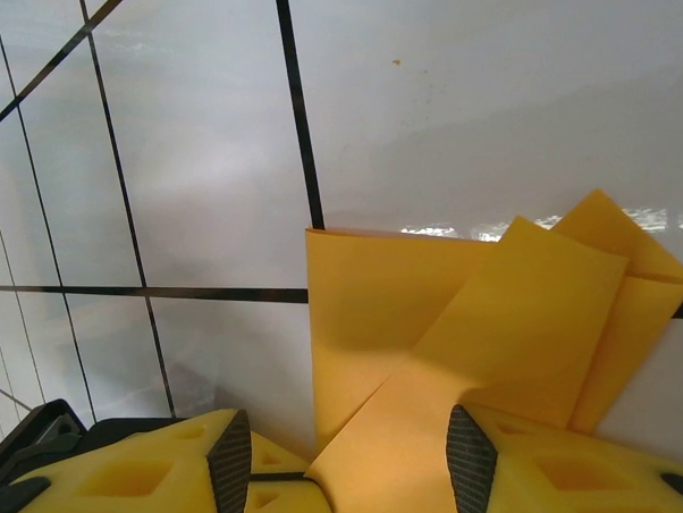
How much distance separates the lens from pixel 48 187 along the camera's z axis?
8.85 inches

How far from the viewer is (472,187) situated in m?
0.082

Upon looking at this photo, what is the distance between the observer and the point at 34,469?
0.397ft

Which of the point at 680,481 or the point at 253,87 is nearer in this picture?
the point at 680,481

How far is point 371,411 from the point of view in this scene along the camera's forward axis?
0.106m

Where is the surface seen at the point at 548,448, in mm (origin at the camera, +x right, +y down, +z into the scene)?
(33, 30, 69)

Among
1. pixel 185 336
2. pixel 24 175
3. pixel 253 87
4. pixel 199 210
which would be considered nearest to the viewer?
pixel 253 87

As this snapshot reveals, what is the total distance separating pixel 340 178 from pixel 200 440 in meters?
0.060

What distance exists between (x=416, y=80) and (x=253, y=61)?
0.048 m

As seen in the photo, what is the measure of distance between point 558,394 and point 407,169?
50 mm

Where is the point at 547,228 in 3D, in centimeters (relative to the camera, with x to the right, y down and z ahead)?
(3.4, -0.5, 7.4)

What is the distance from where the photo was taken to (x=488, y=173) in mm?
79

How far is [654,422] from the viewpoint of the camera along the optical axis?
7.0 centimetres

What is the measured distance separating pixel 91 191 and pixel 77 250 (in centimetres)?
4.0

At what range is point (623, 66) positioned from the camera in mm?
64

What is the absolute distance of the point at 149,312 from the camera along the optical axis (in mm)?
178

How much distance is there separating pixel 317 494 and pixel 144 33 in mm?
146

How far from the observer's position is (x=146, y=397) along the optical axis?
7.76 inches

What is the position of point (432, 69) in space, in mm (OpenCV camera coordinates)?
(17, -34, 82)

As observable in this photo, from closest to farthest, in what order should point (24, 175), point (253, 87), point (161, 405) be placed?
point (253, 87)
point (161, 405)
point (24, 175)

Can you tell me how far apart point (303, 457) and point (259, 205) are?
75 millimetres

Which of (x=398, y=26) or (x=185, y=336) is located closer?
(x=398, y=26)

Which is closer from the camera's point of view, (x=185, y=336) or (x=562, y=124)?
(x=562, y=124)
